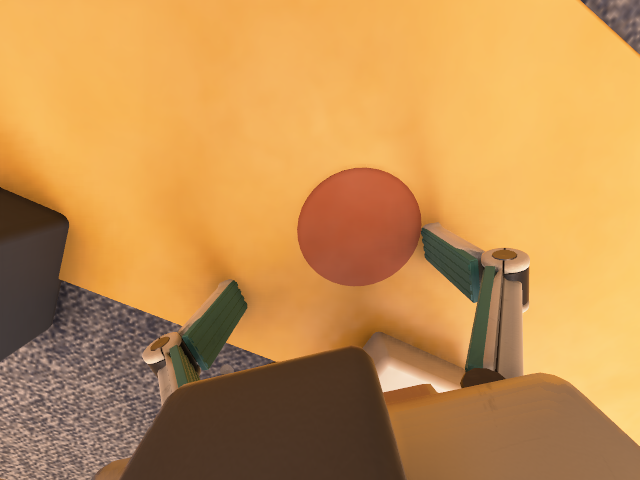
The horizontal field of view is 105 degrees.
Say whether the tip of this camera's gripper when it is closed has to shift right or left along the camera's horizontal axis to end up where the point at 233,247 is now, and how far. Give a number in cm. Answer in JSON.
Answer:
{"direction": "left", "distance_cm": 6.1}

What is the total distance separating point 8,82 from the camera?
125 mm

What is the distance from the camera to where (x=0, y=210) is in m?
0.129

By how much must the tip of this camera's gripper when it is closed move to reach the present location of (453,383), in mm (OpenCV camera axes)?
(91, 83, 3)

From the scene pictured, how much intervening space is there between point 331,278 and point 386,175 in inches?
2.97

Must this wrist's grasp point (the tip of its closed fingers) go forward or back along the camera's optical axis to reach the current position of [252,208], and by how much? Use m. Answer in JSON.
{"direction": "back", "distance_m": 0.021}

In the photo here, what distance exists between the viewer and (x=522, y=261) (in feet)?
0.324

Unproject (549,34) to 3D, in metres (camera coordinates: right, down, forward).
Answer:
(0.116, -0.104, 0.124)

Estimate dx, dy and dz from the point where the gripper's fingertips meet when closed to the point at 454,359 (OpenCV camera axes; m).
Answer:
(0.105, 0.077, 0.026)

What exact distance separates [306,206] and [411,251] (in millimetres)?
76

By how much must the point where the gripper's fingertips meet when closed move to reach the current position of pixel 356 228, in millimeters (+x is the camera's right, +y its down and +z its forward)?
(19, -27, -17)

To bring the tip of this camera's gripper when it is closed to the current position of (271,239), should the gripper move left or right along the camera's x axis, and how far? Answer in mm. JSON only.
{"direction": "left", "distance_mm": 36}

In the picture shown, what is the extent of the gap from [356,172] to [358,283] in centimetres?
7.5

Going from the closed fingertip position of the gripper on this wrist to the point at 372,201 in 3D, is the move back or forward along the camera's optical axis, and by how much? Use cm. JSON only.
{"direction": "back", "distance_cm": 2.2}

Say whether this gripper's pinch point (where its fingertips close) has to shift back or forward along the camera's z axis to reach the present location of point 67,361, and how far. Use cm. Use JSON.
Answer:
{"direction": "forward", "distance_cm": 2.6}

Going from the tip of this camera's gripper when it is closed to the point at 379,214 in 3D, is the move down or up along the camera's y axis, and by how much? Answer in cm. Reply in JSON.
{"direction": "up", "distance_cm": 3.5}

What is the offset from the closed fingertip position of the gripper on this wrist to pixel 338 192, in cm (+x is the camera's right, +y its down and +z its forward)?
(0.7, -4.8, -2.5)

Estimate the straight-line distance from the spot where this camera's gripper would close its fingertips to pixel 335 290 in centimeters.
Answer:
1.7

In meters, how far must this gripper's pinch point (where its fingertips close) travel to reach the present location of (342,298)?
0.026

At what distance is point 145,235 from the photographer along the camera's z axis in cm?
15.5
